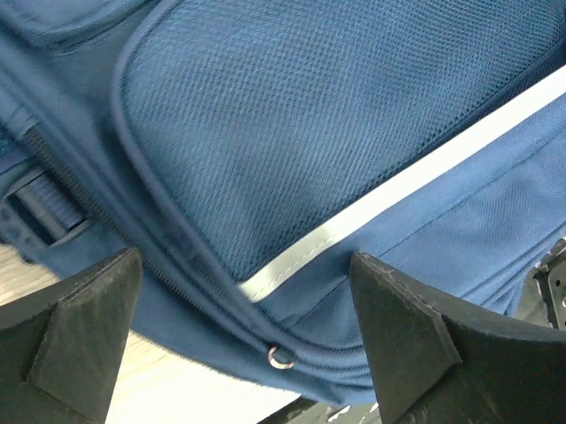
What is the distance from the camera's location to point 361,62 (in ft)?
0.468

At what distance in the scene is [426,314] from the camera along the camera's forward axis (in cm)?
8.9

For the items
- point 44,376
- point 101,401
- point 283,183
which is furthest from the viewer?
point 283,183

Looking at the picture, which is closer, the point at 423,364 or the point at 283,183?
the point at 423,364

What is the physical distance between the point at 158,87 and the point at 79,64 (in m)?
0.046

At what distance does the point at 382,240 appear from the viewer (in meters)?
0.157

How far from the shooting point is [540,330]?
77 millimetres

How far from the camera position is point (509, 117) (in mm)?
155

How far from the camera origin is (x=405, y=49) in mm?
148

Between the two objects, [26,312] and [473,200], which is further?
[473,200]

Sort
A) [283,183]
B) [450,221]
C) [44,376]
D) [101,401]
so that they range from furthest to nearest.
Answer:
[450,221] > [283,183] > [101,401] > [44,376]

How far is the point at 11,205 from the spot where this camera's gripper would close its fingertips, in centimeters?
10.2

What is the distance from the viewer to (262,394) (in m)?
0.251

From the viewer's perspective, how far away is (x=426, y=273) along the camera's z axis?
0.168 meters

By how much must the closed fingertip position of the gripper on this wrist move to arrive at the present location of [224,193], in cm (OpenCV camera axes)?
(-0.5, -2.5, -1.4)

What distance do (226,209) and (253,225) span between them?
0.037 ft

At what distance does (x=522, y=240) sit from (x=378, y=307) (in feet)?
0.339

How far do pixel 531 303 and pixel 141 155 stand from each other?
1.173 feet

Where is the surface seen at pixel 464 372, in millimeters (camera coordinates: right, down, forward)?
(34, 30, 75)

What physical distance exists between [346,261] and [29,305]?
10.7 cm

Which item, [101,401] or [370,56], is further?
[370,56]

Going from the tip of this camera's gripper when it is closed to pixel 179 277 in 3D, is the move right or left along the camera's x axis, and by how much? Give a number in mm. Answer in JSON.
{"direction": "left", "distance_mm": 22}

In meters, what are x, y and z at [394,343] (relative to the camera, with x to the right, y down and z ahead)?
(0.031, 0.036, 0.108)

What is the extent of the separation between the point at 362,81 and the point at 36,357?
0.431 ft

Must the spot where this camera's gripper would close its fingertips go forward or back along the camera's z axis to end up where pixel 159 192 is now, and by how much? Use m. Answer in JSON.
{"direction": "back", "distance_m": 0.020}

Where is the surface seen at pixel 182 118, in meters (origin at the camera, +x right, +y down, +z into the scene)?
(-0.034, -0.032, 0.127)

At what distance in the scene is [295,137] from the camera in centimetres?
13.8
